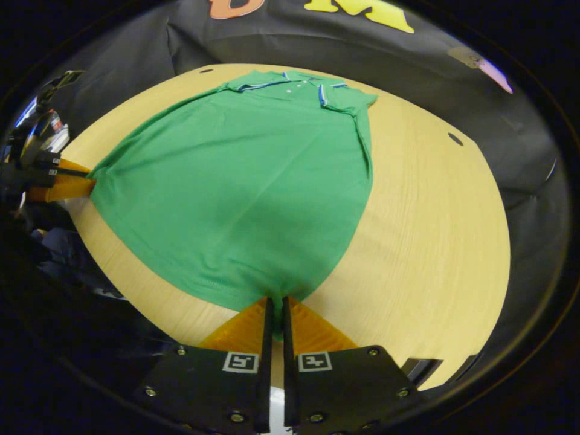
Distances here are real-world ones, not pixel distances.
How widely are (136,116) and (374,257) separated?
54.7cm

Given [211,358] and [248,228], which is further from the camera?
[248,228]

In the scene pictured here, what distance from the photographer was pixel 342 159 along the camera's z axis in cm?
22.1

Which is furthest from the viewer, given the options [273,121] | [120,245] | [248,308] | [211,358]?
[273,121]

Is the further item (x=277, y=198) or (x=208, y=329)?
(x=277, y=198)

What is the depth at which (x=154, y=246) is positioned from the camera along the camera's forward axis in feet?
0.49

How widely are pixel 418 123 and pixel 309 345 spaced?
1.686 feet

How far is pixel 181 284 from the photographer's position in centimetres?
13.6

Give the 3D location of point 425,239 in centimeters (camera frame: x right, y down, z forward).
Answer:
(14.9, 2.6, 17.4)

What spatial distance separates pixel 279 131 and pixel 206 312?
255mm

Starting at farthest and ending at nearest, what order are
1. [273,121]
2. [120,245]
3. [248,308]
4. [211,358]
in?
1. [273,121]
2. [120,245]
3. [248,308]
4. [211,358]

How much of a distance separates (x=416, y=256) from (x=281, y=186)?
0.532 ft

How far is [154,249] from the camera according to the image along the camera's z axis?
0.488 ft

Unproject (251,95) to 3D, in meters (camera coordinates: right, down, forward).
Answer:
(-0.071, -0.277, 0.310)

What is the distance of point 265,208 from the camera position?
17.8cm

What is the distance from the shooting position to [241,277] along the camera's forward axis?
0.475ft

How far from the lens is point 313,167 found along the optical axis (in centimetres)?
20.9

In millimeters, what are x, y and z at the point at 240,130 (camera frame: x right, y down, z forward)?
(-66, -139, 240)

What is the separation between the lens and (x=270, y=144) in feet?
0.74

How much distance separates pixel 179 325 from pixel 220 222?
0.11 m

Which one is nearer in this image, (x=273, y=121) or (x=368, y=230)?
(x=368, y=230)

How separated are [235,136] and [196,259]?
0.601ft

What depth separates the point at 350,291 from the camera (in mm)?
145
